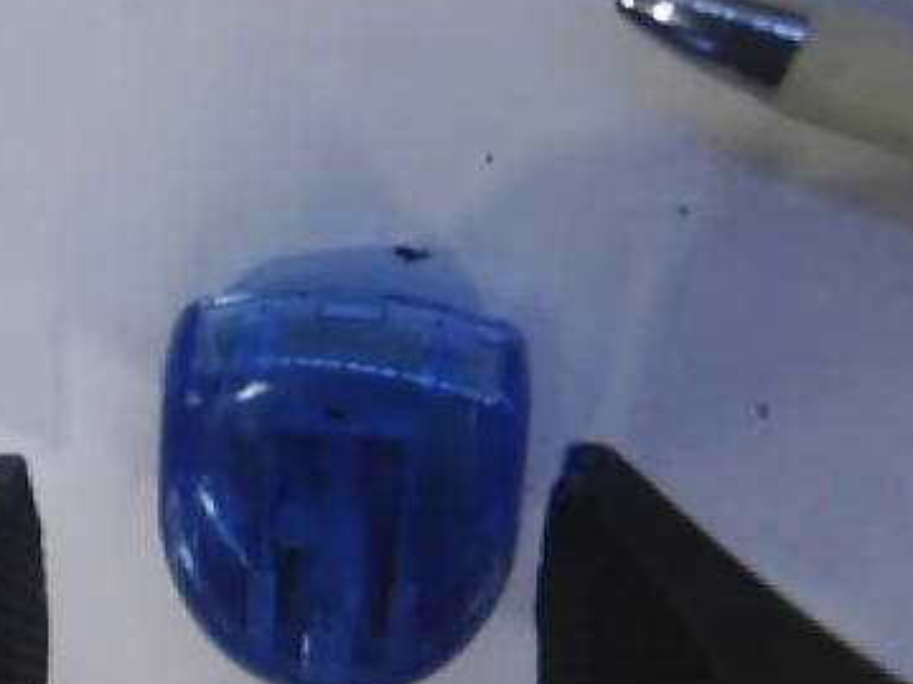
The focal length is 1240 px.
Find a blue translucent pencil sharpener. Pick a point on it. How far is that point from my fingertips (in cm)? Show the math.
Where the fingertips would meet: pixel (282, 485), depth ≈ 12.1 cm
Blue translucent pencil sharpener: pixel (344, 451), depth ≈ 12.4 cm
Forward = object depth − fingertip depth = 12.4 − 12.1 = 0.3 cm
Right of the fingertips ≈ 0.6 cm
Down from the fingertips ≈ -0.3 cm
Total distance = √(forward² + right² + down²) = √(0.3² + 0.6² + (-0.3)²) = 0.7 cm
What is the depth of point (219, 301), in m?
0.127
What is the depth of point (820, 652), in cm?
8.2
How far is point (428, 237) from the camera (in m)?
0.134
